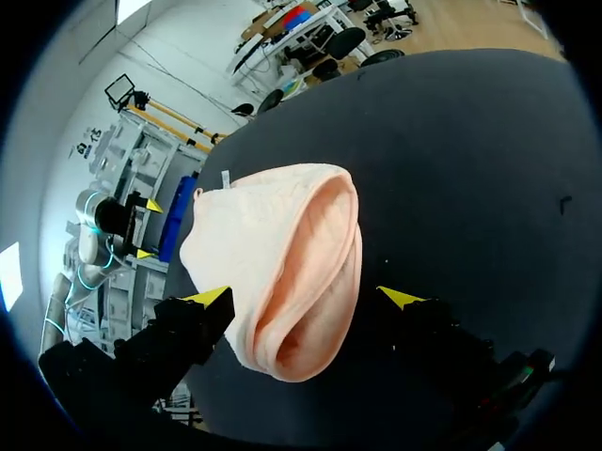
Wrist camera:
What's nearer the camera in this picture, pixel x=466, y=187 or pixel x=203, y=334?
pixel x=203, y=334
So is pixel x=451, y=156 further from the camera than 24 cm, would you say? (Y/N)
N
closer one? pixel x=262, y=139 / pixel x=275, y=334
pixel x=275, y=334
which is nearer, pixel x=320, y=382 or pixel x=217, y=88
pixel x=320, y=382
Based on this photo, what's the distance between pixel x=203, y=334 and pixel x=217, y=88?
approx. 259.2 cm
